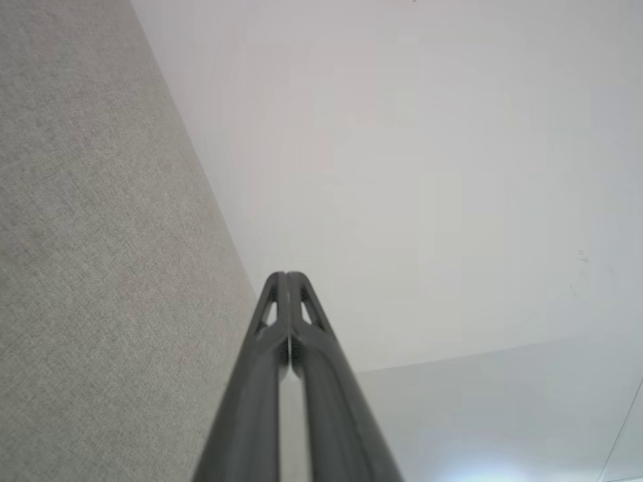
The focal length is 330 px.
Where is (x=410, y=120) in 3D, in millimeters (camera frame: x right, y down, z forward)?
(138, -190, 529)

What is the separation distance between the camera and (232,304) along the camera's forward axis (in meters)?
0.384

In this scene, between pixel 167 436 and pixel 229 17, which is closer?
pixel 167 436

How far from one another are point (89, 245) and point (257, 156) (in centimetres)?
41.2

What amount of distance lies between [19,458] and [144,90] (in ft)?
0.981

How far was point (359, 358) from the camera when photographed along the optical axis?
0.846m

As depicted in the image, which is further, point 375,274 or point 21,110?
point 375,274

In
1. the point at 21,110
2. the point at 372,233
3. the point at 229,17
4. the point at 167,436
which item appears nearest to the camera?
the point at 21,110

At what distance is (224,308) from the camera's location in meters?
0.361

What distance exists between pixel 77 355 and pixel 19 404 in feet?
0.115

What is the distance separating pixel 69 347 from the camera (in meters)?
0.167

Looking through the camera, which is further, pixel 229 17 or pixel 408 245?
pixel 408 245

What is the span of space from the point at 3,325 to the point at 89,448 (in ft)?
0.277

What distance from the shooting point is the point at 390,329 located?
2.587ft

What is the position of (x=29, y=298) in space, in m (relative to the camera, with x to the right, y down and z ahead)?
(-0.146, 0.029, 0.150)

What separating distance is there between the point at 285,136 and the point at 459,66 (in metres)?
0.277

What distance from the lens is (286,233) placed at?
2.157 feet

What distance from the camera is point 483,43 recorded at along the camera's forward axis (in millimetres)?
456

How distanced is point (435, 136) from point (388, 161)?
0.081 m

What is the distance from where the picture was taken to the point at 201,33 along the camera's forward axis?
1.532ft

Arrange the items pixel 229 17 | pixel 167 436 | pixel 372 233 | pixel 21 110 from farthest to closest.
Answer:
pixel 372 233 > pixel 229 17 > pixel 167 436 > pixel 21 110

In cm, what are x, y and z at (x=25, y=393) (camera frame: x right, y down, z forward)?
(-13.9, 7.3, 14.1)

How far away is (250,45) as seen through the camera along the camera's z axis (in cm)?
47.9
